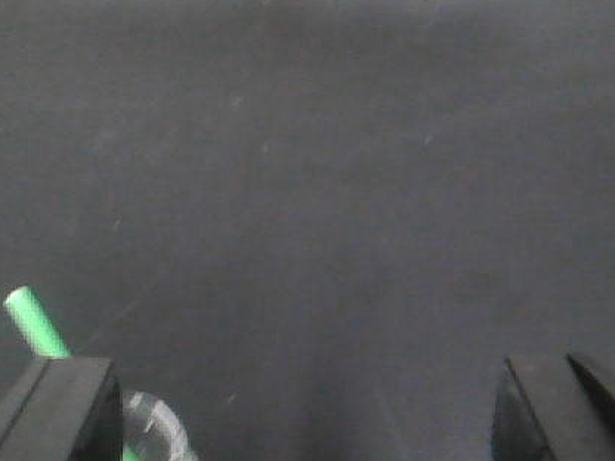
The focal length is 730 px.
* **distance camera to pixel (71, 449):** 11.3 cm
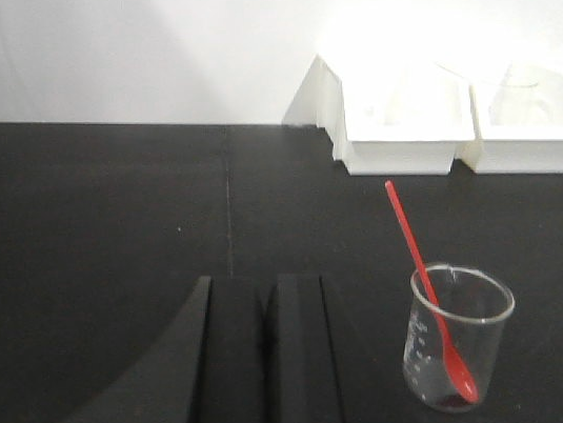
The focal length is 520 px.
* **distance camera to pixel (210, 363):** 8.9 cm
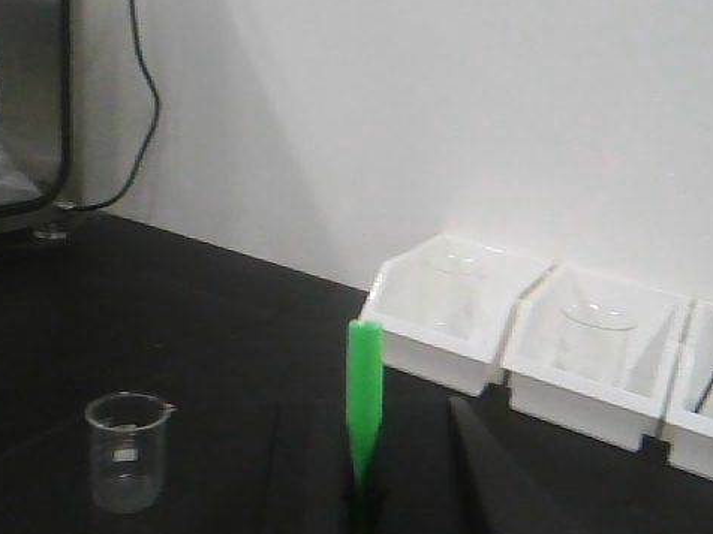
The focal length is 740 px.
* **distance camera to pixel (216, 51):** 110.0 cm
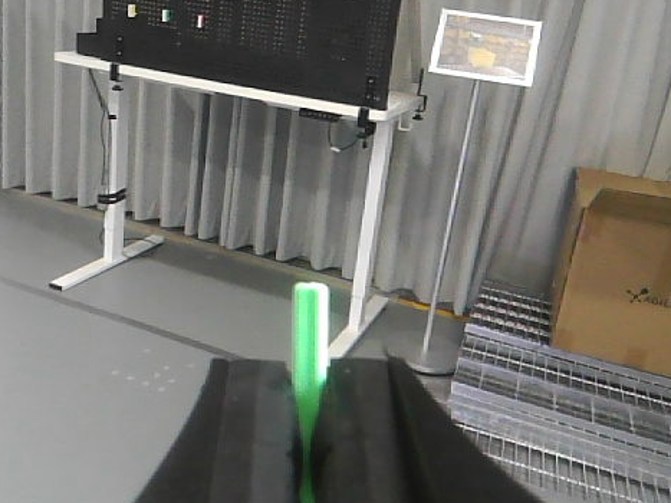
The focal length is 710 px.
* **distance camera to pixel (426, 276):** 285.9 cm
